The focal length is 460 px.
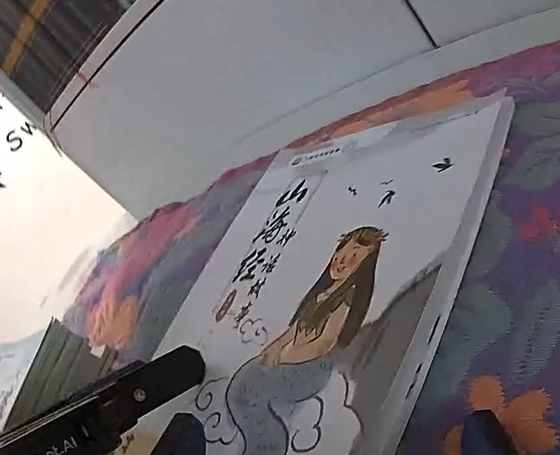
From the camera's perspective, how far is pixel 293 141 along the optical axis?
36.9 cm

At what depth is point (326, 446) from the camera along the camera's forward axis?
129 mm

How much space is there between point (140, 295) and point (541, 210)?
27.3 cm

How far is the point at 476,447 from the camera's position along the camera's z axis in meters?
0.089

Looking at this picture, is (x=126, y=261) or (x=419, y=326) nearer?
(x=419, y=326)

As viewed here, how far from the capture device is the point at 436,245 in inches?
6.29

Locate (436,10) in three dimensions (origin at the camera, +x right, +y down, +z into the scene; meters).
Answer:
(0.115, -0.174, 0.316)

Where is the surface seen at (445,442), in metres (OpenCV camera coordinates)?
(0.044, 0.057, 0.107)

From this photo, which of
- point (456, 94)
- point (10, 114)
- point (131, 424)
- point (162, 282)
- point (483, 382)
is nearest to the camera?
point (483, 382)

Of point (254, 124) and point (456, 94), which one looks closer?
point (456, 94)

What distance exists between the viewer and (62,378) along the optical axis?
26.3 cm

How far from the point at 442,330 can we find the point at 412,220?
5.6 cm

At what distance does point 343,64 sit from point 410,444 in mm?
340

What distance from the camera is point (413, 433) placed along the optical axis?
0.377 ft

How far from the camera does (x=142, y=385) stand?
0.173 metres

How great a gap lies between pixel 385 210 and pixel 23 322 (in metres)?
1.623

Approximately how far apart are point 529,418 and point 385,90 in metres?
0.278

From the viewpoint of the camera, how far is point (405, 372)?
0.430 feet

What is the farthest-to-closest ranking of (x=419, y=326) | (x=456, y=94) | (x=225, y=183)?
(x=225, y=183) → (x=456, y=94) → (x=419, y=326)

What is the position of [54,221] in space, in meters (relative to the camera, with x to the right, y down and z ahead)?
(-0.873, -0.053, 1.634)

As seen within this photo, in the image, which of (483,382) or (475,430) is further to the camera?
(483,382)

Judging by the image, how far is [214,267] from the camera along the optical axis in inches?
10.51

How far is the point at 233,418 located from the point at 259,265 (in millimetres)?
87
